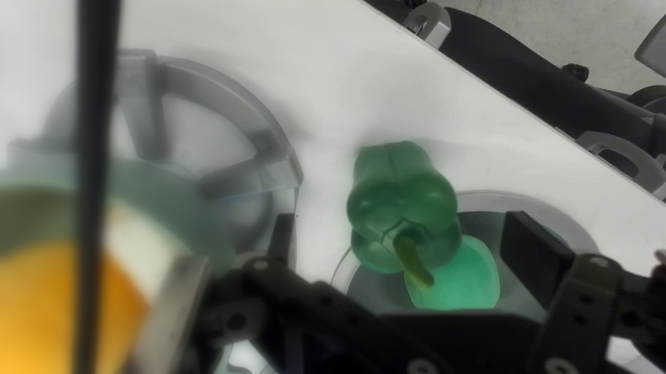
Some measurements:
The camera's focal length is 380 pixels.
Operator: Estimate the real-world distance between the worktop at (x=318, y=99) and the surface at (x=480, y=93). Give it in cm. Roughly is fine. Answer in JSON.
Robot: {"answer_cm": 7}
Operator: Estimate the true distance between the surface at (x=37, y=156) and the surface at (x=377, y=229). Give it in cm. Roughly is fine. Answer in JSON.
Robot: {"answer_cm": 16}
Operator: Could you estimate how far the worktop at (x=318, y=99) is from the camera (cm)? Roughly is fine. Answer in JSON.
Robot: {"answer_cm": 18}
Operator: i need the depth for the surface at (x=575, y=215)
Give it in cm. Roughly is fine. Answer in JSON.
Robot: {"answer_cm": 20}
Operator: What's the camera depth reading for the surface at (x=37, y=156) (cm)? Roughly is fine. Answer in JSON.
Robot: {"answer_cm": 17}
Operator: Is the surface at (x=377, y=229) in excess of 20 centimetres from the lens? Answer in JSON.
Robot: {"answer": false}
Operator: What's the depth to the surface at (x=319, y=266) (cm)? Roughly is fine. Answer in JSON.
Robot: {"answer_cm": 23}
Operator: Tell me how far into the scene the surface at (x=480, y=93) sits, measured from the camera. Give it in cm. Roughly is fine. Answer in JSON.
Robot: {"answer_cm": 17}
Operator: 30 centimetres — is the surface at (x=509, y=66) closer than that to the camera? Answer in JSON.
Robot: {"answer": false}
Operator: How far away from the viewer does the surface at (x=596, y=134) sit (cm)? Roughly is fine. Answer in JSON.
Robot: {"answer_cm": 43}
